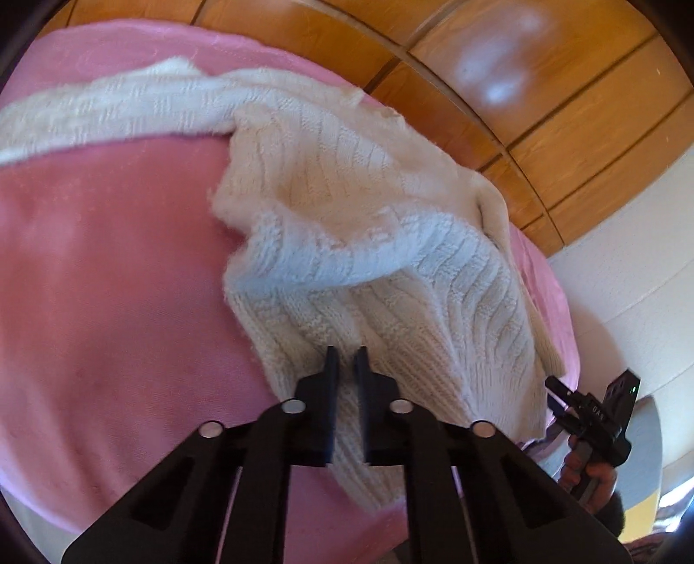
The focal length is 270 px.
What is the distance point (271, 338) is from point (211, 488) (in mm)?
75

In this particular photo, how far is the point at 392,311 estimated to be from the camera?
0.459ft

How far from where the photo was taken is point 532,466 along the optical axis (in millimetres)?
47

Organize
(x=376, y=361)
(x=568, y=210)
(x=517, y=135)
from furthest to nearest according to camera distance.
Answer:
(x=568, y=210) > (x=517, y=135) > (x=376, y=361)

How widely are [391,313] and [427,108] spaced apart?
0.539 m

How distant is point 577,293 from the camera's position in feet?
2.917

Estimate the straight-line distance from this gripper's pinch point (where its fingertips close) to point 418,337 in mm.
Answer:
37

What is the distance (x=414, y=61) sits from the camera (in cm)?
37.1

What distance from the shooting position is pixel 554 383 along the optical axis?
25.4cm

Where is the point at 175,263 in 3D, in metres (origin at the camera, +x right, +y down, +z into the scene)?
(-0.083, -0.013, 0.109)

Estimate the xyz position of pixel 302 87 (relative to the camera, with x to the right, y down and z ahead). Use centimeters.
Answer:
(-5.3, -22.7, 23.8)

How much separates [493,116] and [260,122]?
58.4cm

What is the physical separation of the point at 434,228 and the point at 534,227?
966 mm

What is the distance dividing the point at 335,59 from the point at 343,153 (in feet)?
1.170

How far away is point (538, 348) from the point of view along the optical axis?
290 mm

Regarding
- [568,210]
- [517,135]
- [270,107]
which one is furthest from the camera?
[568,210]

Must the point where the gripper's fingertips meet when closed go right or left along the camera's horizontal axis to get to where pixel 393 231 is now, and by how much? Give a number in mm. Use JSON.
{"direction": "right", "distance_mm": 23}

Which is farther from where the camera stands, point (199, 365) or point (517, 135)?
point (517, 135)

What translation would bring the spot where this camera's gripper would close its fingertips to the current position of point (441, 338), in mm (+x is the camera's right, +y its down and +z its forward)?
(49, -9, 5)

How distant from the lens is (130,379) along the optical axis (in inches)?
3.00

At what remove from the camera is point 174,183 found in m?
0.128

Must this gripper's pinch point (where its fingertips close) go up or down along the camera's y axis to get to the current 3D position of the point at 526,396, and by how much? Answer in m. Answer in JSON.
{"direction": "down", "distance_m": 0.080}

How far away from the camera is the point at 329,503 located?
0.320 feet

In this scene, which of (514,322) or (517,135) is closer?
(514,322)

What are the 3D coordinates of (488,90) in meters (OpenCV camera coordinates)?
(0.303, -0.435, 0.410)

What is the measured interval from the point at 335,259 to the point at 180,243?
3.11 inches

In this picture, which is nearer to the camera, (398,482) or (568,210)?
(398,482)
